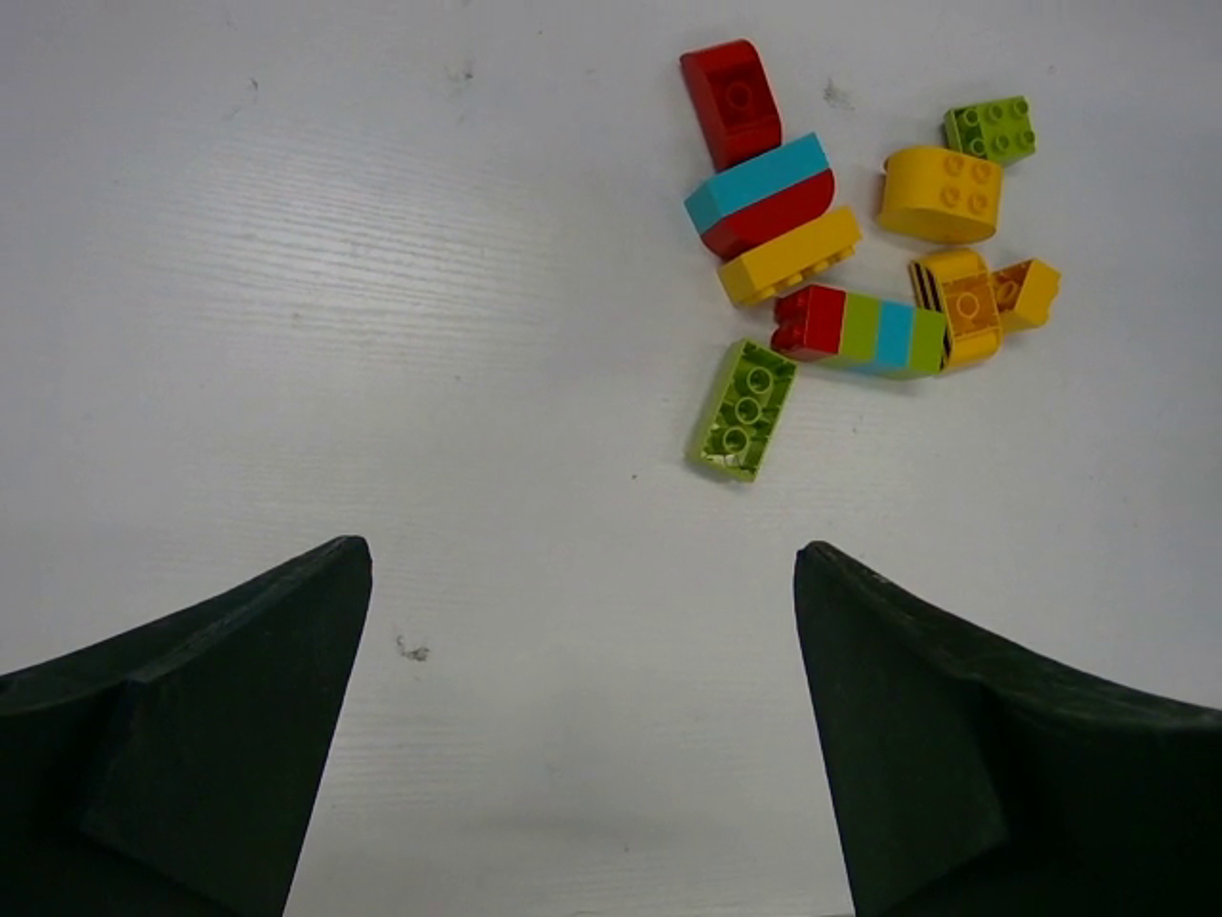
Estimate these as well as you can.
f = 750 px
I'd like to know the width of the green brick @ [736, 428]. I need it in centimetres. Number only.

3.6

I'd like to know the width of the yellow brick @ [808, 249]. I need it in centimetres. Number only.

2.3

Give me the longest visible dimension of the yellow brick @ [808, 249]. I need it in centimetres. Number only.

7.0

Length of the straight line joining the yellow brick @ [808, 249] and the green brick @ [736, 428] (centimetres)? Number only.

9.2

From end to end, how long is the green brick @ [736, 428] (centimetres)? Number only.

6.4

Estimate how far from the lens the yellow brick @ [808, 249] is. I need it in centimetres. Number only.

35.4

